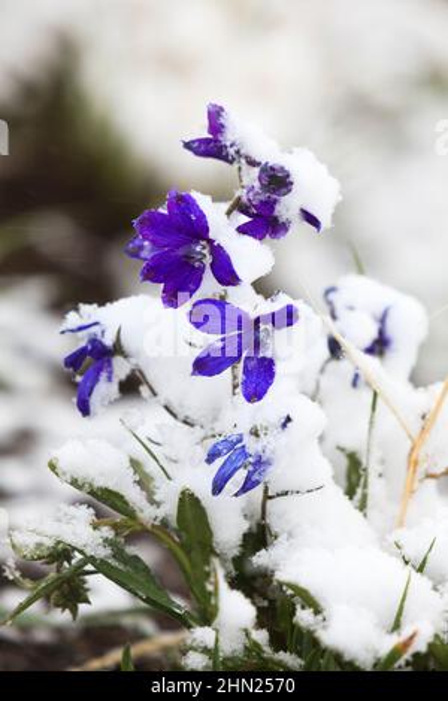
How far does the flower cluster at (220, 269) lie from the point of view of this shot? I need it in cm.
approximately 39.1 cm
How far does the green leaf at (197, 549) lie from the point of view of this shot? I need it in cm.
approximately 42.6 cm
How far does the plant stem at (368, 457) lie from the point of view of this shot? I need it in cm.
approximately 45.1 cm
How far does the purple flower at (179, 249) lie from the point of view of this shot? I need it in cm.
approximately 39.7 cm
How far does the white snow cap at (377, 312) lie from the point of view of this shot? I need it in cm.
approximately 49.3 cm
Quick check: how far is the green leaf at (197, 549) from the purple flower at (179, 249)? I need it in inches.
approximately 3.4 in
